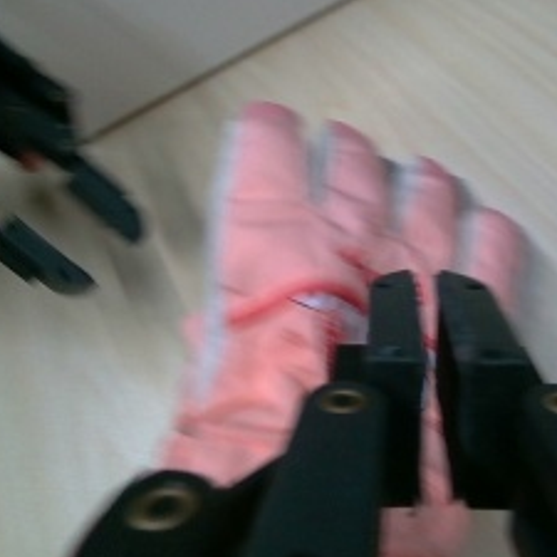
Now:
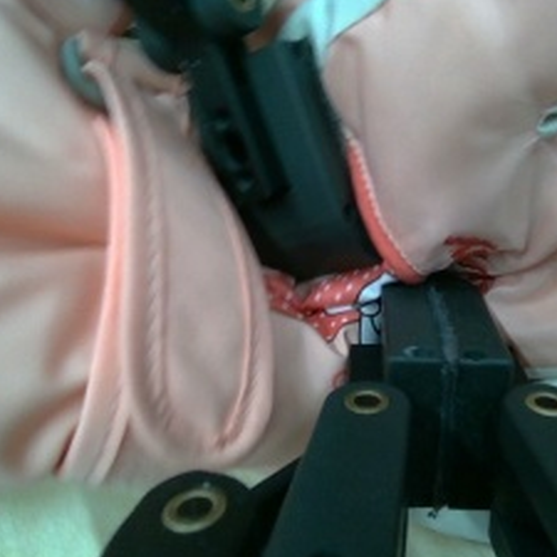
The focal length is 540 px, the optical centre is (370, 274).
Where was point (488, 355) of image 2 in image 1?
on the gripper
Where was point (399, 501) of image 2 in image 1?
on the gripper
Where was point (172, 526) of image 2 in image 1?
on the gripper
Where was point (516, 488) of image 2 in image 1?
on the gripper
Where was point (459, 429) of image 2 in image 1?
moved
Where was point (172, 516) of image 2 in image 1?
on the gripper
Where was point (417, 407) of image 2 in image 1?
on the gripper
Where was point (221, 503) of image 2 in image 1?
on the gripper
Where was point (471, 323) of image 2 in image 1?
on the gripper
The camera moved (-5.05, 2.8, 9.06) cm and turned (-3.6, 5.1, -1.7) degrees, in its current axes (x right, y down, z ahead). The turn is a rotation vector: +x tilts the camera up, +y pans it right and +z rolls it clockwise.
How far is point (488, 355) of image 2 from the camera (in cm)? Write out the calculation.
In image 1: it moves with the camera, so can't triangulate
Depth: about 7.2 cm
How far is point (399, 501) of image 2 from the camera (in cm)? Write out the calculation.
In image 1: it moves with the camera, so can't triangulate
Depth: about 5.2 cm
